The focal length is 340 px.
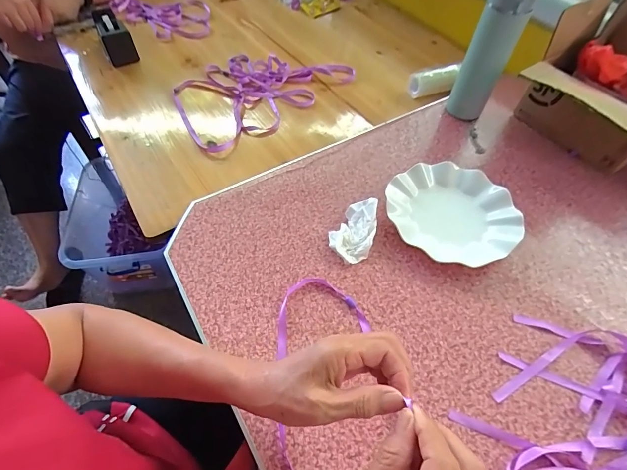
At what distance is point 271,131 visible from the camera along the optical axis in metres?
0.667

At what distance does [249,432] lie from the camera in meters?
0.348

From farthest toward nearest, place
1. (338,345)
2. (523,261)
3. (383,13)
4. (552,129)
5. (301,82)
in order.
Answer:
(383,13), (301,82), (552,129), (523,261), (338,345)

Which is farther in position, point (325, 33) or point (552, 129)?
point (325, 33)

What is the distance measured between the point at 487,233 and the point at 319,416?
0.366 metres

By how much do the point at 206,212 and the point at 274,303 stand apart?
181mm

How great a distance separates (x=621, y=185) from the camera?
0.566 m

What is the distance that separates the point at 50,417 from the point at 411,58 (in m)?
0.914

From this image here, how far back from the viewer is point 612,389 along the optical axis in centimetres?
38.2

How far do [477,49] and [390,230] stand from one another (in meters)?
0.332

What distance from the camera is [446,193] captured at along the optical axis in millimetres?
539

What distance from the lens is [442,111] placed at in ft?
2.163

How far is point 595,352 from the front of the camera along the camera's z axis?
412 mm

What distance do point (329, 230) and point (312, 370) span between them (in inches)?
10.30

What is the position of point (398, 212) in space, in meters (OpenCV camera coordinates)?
(0.124, -0.033, 0.507)

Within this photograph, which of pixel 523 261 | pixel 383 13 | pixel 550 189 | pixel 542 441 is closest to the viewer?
pixel 542 441

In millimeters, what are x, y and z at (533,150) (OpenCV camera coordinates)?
(381, -146, 609)

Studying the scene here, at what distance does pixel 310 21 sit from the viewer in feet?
3.035

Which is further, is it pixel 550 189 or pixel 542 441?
pixel 550 189

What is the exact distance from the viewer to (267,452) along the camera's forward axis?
33.9 centimetres

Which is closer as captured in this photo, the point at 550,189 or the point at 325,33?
the point at 550,189

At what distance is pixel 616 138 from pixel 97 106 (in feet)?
4.261

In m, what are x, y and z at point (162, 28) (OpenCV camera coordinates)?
(-0.397, -0.542, 0.891)
